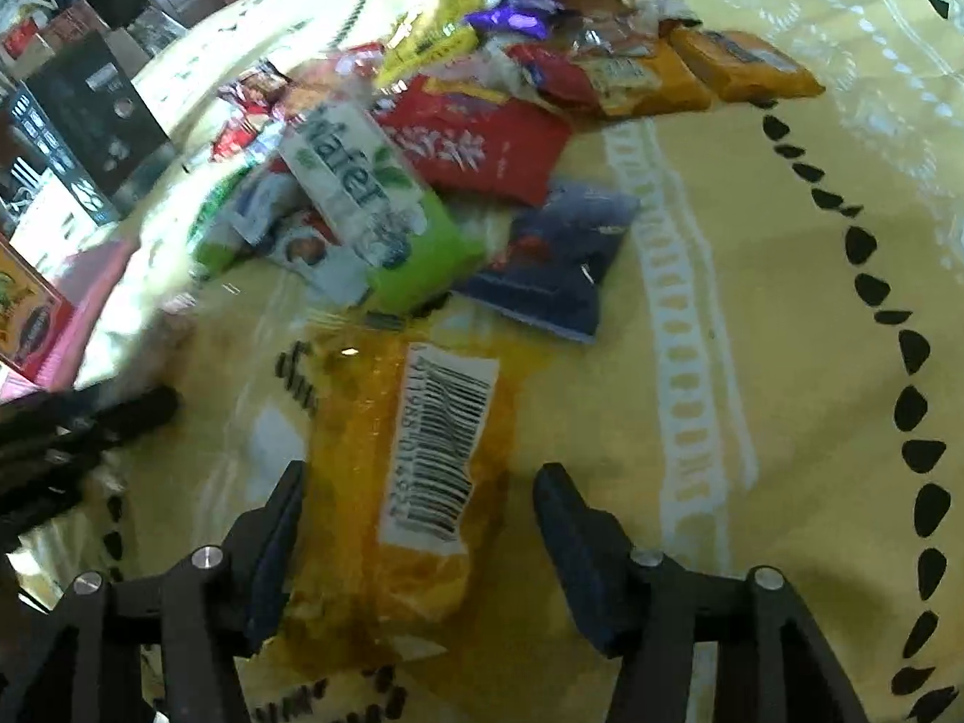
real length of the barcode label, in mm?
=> 52 millimeters
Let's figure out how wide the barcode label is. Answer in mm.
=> 20 millimeters
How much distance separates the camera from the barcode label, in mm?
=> 108 millimeters
